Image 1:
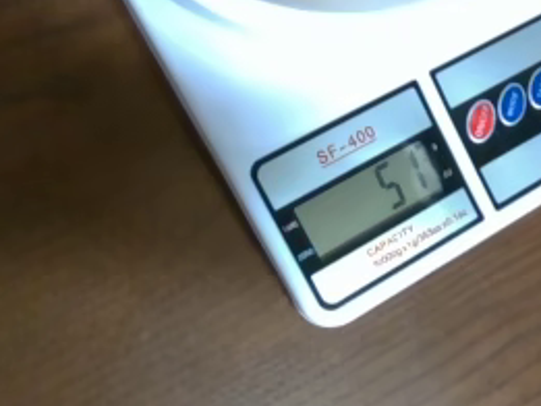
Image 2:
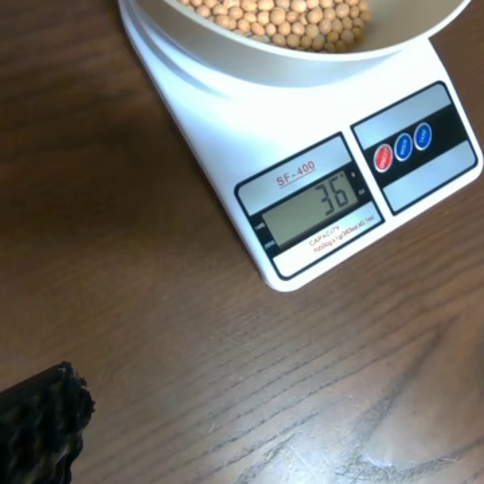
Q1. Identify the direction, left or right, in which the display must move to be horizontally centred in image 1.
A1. Left.

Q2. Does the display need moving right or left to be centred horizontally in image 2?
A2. Left.

